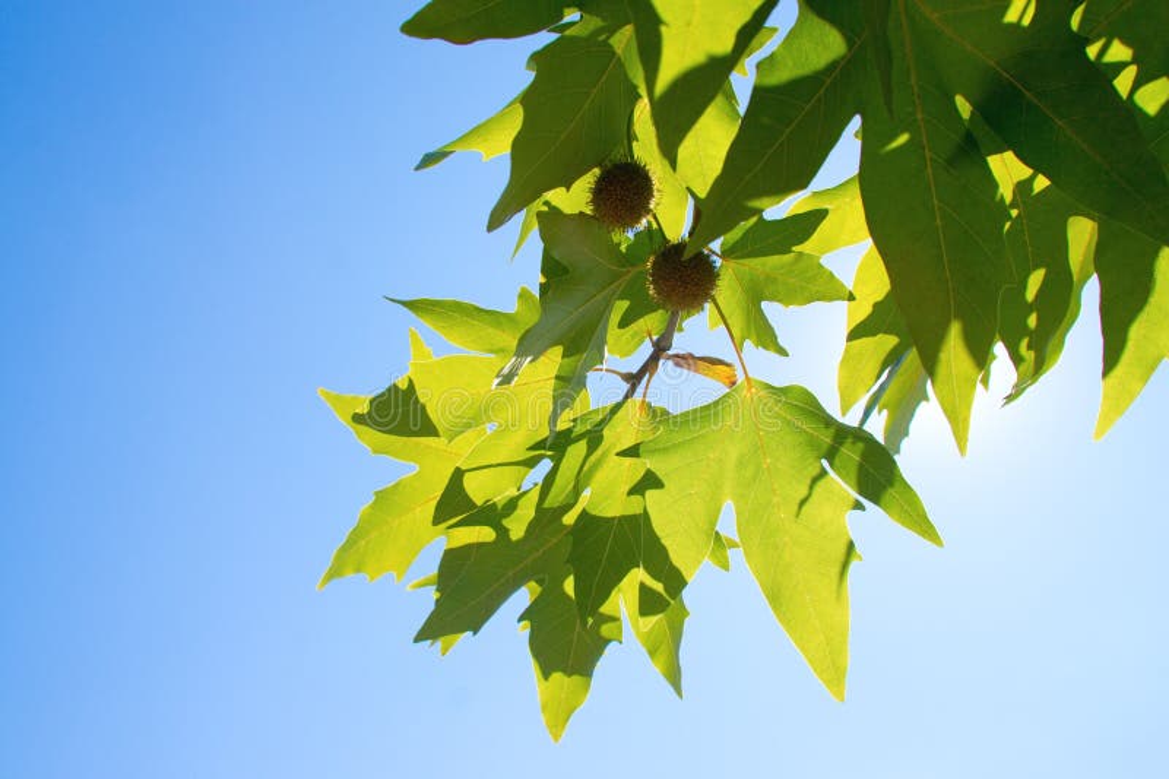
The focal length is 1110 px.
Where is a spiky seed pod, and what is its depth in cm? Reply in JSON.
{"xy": [681, 278], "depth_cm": 41.2}
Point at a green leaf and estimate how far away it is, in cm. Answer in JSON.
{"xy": [782, 503], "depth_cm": 41.9}
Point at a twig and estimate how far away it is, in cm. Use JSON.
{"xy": [653, 355], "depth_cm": 44.7}
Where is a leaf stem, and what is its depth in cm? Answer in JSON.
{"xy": [732, 339], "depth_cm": 44.3}
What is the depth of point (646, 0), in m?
0.307
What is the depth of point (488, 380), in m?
0.436
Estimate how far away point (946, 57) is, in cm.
33.0
